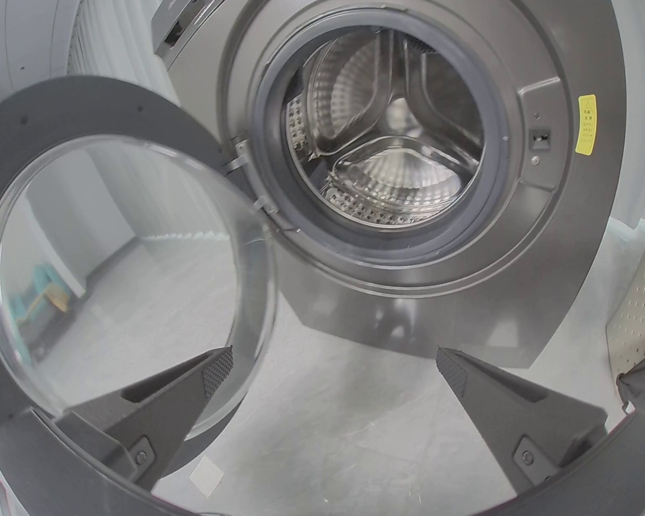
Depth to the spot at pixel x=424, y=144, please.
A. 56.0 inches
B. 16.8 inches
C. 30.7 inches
B. 16.8 inches
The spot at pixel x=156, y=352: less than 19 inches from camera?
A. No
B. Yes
A. No
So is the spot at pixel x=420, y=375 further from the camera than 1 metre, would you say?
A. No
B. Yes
A. No
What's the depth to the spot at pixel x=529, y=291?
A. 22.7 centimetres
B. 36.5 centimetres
A. 22.7 centimetres
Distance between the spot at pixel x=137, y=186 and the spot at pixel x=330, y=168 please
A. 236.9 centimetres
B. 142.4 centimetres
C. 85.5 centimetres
A. 236.9 centimetres
